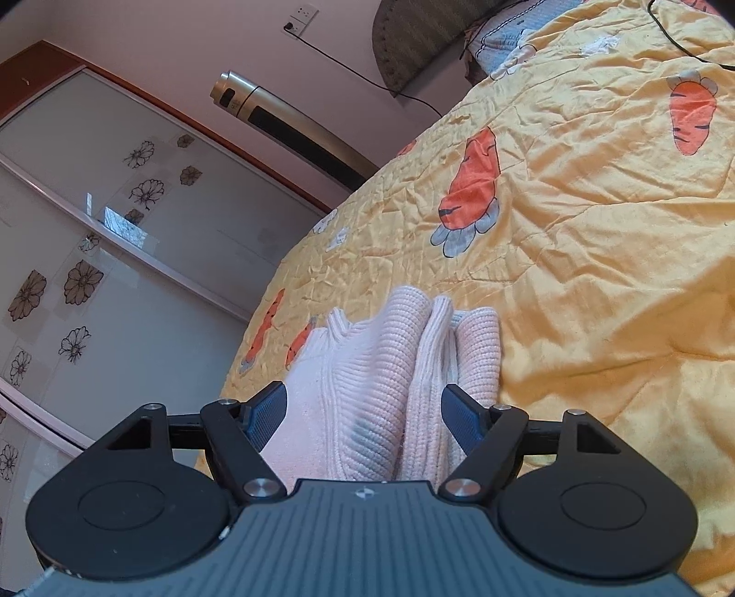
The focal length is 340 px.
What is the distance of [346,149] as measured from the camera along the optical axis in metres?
1.040

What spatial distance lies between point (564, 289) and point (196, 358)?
1.205 m

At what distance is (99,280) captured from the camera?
3.199ft

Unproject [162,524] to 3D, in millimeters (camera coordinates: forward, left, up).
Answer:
(42, 34, -37)

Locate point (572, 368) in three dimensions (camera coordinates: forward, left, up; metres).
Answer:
(0.158, -0.113, -0.033)

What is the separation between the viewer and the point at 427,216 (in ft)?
1.297

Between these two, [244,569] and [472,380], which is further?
[472,380]

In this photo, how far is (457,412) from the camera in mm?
112

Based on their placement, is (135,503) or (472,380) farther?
(472,380)

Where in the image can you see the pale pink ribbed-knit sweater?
[391,368]

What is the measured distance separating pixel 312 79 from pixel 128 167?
88.3cm

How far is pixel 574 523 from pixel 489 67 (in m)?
0.896

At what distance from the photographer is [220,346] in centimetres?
120.6

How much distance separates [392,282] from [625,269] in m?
0.268

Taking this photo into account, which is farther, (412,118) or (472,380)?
(412,118)

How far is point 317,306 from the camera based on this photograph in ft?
1.855

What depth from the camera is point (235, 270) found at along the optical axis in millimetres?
1336

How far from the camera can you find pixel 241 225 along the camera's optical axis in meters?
1.435
